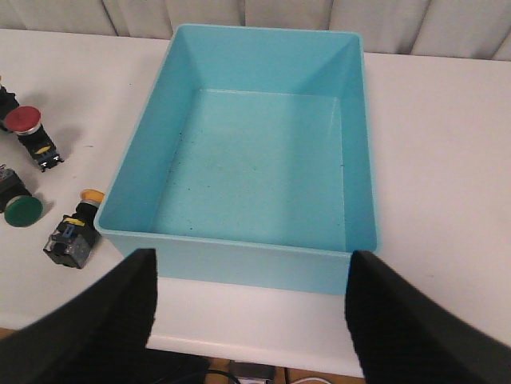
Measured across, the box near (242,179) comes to 0.236 m.
